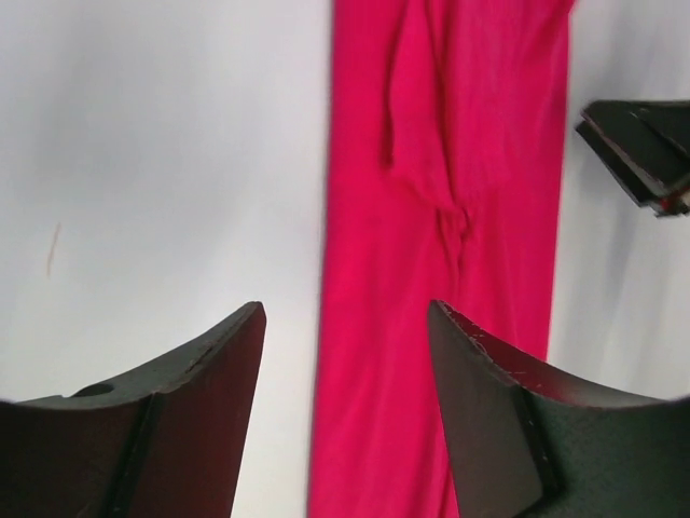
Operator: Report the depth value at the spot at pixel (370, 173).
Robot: 25.6cm
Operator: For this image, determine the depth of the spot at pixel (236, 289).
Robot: 23.3cm
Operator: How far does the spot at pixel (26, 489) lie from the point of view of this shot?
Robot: 4.6cm
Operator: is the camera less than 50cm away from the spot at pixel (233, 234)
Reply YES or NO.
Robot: YES
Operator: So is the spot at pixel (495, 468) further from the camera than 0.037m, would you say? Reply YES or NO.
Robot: YES
